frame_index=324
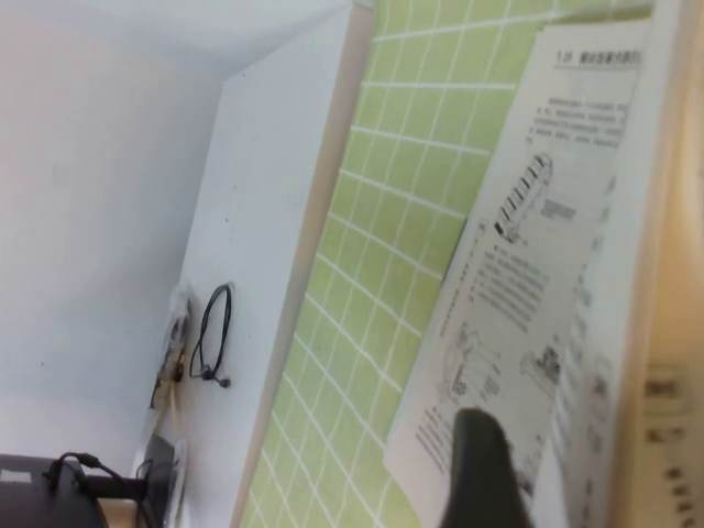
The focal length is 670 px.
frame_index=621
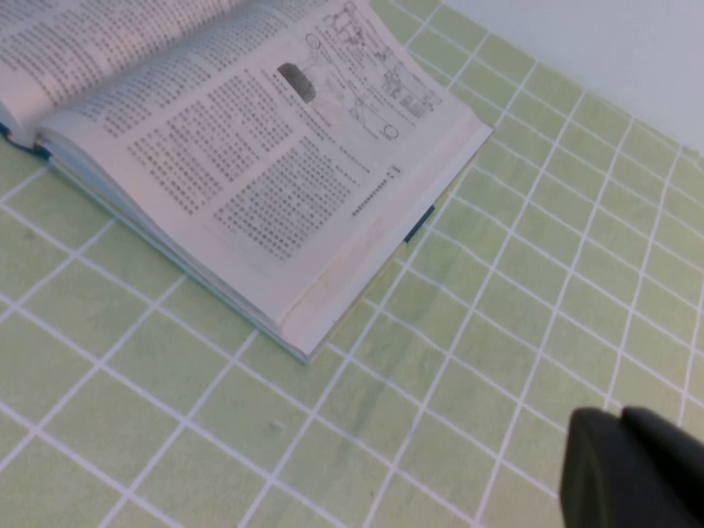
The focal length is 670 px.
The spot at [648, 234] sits 1.6 feet from the camera.
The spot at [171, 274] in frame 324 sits 4.9 feet from the camera.
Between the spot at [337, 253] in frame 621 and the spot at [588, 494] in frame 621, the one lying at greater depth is the spot at [337, 253] in frame 621.
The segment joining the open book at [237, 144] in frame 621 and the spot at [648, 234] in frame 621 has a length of 1.0 feet.
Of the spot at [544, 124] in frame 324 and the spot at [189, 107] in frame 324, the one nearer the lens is the spot at [544, 124] in frame 324.
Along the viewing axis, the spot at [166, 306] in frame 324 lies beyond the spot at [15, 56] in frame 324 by 0.8 feet.
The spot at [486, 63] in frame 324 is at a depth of 1.4 feet.
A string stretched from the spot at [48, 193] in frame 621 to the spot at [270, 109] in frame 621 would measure 0.5 feet.
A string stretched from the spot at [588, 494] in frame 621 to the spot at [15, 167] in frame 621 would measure 1.1 feet.
